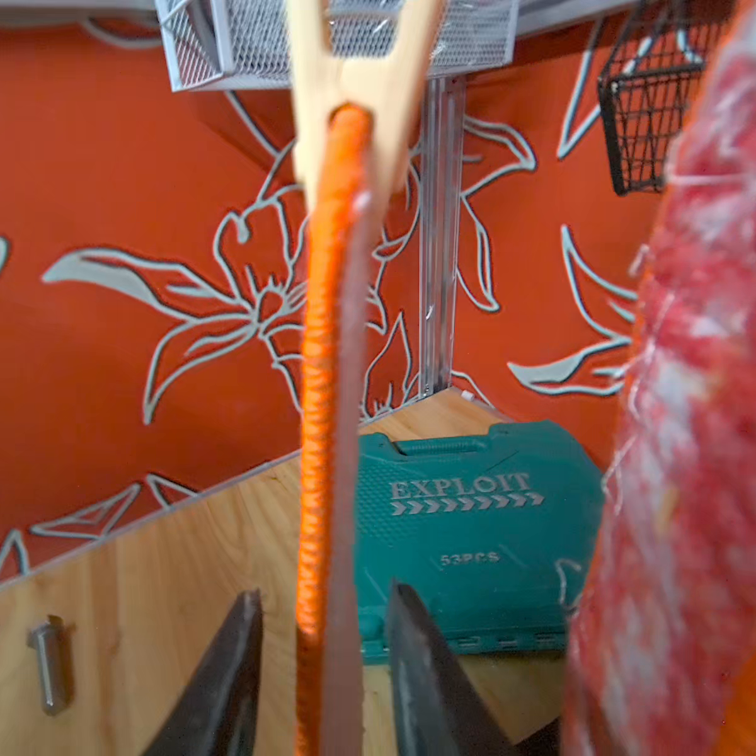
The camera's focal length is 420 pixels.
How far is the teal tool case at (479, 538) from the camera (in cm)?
33.5
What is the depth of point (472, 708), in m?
0.062
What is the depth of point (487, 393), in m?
0.572
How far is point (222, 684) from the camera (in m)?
0.067
